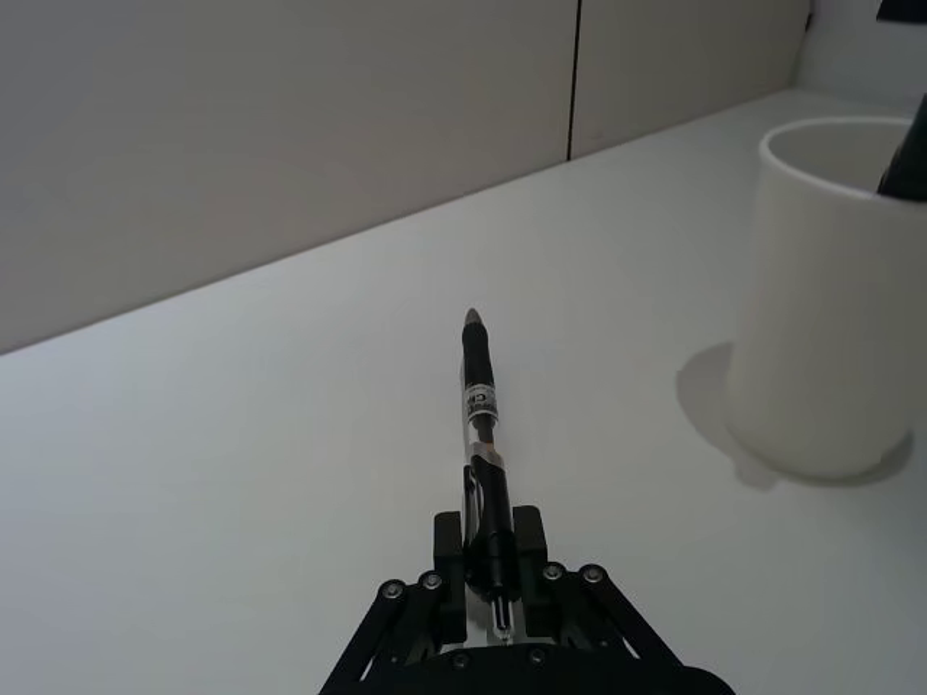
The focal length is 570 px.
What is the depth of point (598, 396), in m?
0.267
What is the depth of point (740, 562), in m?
0.195
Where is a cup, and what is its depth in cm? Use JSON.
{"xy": [833, 306], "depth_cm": 17.4}
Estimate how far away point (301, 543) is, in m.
0.209
